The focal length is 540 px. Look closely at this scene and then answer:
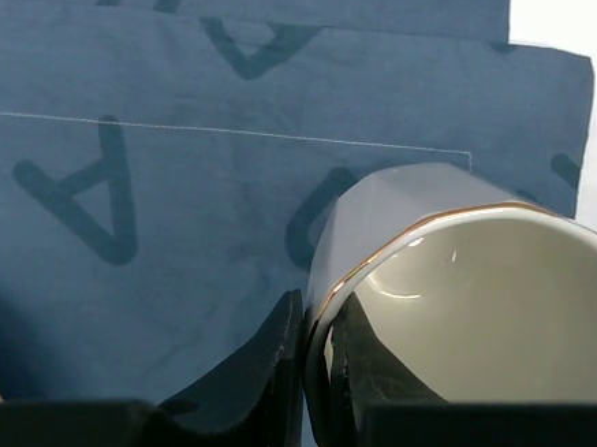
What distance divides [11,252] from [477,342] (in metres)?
0.19

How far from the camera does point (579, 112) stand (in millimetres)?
228

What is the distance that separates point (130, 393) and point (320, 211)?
0.374ft

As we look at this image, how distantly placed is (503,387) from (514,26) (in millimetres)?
154

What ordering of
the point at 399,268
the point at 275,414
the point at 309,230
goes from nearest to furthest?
the point at 275,414, the point at 399,268, the point at 309,230

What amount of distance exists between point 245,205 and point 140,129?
5.5cm

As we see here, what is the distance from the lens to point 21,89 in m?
0.23

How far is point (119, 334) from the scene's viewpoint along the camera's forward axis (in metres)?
0.24

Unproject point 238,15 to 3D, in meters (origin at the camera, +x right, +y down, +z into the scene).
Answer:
(-0.025, -0.087, 0.230)

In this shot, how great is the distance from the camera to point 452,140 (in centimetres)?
22.9

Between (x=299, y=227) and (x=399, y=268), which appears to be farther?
(x=299, y=227)

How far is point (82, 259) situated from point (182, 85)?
0.09 meters

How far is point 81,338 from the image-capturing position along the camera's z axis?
0.783ft

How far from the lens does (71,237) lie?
0.778ft

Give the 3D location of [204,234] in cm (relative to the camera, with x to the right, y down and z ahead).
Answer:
(-4.0, 0.5, 23.5)

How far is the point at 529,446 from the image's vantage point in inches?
1.22

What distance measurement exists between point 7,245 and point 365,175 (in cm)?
15.5

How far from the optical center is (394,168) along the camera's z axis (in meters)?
0.23

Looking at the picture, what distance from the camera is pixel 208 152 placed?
0.23 meters

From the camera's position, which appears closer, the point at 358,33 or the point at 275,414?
the point at 275,414

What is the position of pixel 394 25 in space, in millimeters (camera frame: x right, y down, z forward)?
(41, -84, 227)

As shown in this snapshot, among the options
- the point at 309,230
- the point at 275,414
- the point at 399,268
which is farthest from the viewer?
the point at 309,230
